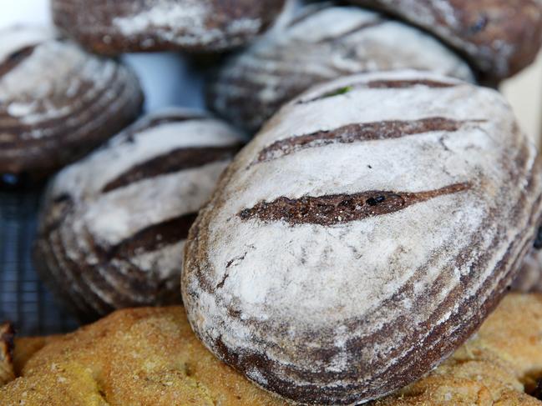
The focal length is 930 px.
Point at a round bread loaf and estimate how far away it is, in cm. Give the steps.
Position in the image: (131, 213)
Edge pixels: (61, 298), (206, 117)
Size in the image = √((206 − 61)² + (298 − 117)²) = 232 px
True size ≈ 18.8 cm
Depth = focal length × true size ÷ size in the image = 930 × 18.8 ÷ 232 = 75.4 cm
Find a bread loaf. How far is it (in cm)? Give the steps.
Position in the image: (320, 60)
Edge pixels: (210, 85), (433, 37)
Size in the image = √((433 − 210)² + (85 − 37)²) = 228 px
True size ≈ 20.3 cm
Depth = focal length × true size ÷ size in the image = 930 × 20.3 ÷ 228 = 82.8 cm
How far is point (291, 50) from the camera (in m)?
0.830
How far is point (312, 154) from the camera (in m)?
0.631
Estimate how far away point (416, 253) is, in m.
0.587
